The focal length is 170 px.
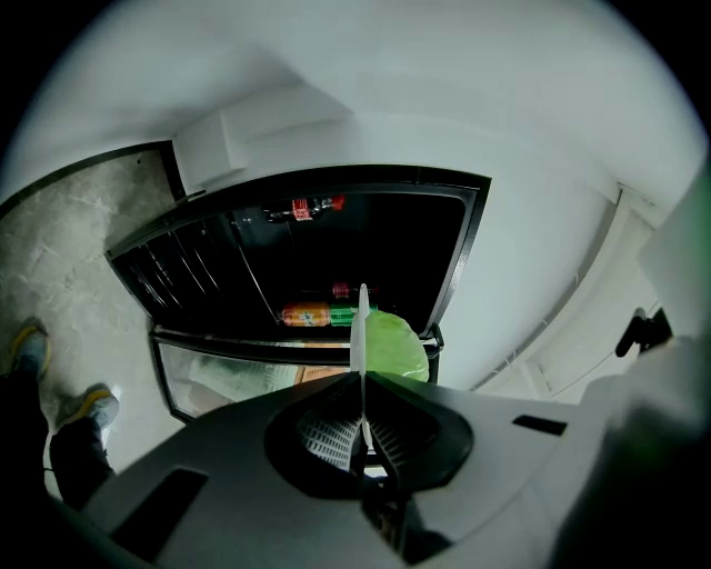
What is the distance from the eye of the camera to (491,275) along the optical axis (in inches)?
9.76

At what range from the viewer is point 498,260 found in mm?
232

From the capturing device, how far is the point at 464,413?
0.159ft

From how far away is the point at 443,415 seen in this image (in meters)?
0.050

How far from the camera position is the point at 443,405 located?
56 mm

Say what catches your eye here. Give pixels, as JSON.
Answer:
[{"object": "cabbage", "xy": [397, 346]}, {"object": "plate", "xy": [362, 335]}]
